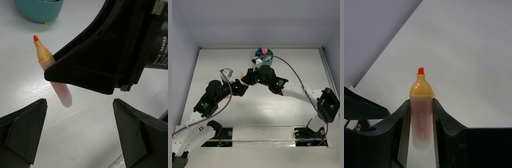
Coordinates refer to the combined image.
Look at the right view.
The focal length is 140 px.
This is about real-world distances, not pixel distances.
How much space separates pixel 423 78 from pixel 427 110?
3.3 cm

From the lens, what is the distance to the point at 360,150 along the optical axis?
0.042m

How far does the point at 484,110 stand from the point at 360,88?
19.03 inches

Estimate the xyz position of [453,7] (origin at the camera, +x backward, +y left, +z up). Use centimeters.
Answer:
(-46.3, -8.5, 25.5)

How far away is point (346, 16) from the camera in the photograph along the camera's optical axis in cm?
44.8

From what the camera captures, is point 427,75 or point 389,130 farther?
point 427,75

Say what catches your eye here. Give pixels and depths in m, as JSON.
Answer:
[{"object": "uncapped orange highlighter", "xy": [421, 117], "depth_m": 0.145}]

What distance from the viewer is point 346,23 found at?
0.460 metres

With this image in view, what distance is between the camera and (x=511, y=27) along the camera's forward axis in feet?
1.136

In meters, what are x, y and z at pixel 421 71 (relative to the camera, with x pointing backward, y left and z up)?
(-0.132, 0.006, 0.012)

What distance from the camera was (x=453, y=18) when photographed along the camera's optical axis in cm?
44.6

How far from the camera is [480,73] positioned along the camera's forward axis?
13.64 inches

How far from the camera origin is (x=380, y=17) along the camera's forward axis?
1.684 ft

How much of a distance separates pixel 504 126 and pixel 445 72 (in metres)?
0.196

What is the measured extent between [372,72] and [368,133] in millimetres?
549

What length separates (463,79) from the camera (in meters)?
0.363

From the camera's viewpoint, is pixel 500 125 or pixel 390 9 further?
pixel 390 9

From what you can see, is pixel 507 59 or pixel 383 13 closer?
pixel 507 59
